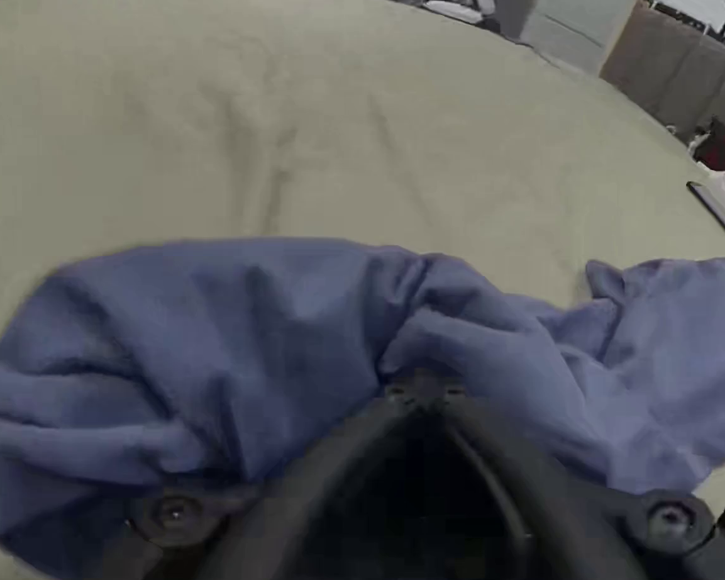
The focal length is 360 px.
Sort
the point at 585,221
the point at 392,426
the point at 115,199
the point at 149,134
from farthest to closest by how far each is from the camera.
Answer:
the point at 585,221 → the point at 149,134 → the point at 115,199 → the point at 392,426

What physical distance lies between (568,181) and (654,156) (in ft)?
1.363

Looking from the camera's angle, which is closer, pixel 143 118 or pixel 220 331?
pixel 220 331

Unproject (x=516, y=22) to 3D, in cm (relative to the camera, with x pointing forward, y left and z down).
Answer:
(237.8, -133.6, -238.8)

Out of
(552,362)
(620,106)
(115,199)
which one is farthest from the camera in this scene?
(620,106)

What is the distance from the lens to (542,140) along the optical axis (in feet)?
1.123

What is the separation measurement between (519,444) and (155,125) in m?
0.258

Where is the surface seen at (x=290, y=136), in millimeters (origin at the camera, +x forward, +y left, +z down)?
(226, 52, -102)

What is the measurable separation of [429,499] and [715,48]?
1.274 meters

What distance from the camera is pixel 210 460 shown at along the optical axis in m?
0.099

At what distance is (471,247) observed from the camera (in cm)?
20.1

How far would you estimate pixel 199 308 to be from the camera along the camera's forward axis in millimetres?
116

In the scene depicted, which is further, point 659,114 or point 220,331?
point 659,114

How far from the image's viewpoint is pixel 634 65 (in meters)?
0.794

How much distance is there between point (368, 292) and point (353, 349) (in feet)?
0.076

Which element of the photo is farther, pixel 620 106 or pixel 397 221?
pixel 620 106

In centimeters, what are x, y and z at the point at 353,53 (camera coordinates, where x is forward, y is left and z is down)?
(36.4, 2.1, -27.8)

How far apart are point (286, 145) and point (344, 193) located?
5.6 centimetres

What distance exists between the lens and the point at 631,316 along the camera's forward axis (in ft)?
0.500

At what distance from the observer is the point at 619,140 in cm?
45.7

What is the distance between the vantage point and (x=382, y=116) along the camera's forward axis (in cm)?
27.7

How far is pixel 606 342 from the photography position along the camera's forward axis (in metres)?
0.147

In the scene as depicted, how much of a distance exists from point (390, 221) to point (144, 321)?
5.39 inches
